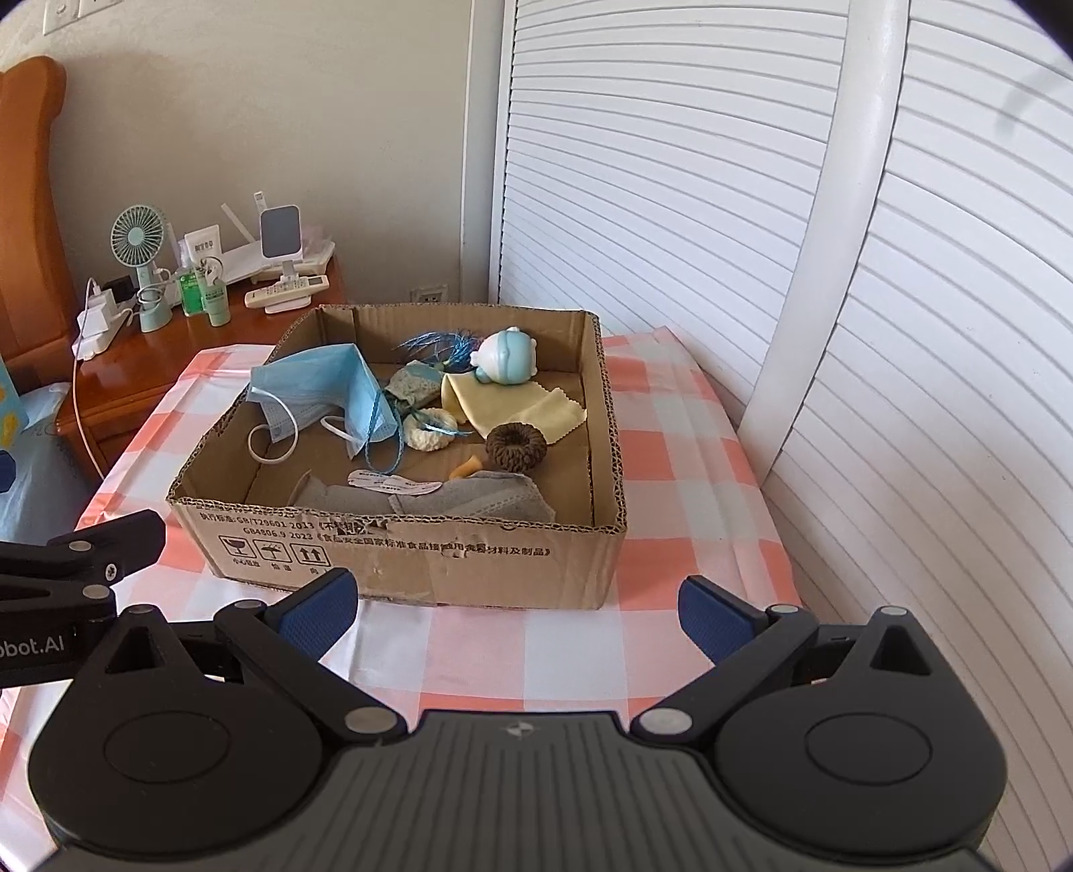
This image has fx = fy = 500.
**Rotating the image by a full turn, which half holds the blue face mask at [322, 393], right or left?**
left

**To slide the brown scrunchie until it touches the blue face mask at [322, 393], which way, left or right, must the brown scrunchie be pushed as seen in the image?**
left

